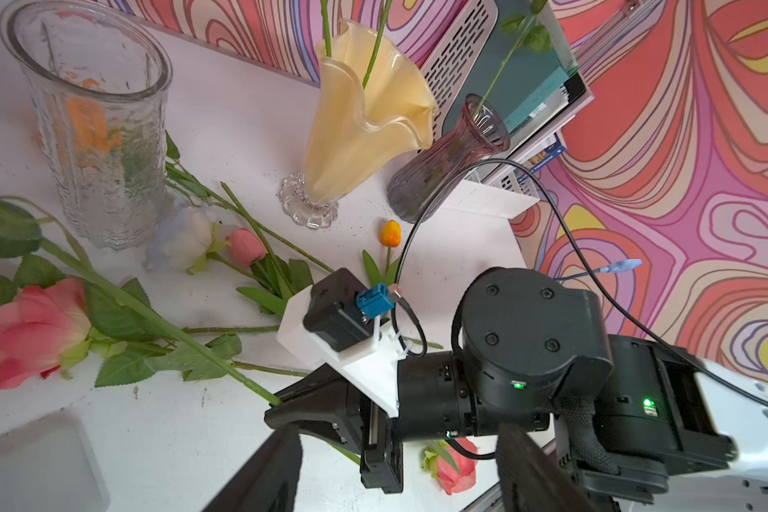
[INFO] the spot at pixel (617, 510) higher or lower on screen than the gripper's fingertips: Lower.
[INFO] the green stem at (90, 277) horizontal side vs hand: Left.
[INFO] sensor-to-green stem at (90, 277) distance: 27.2 centimeters.
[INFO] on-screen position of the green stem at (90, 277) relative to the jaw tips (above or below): Above.
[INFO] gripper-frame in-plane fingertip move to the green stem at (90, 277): Left by 26.5 centimeters, down by 4.3 centimeters.
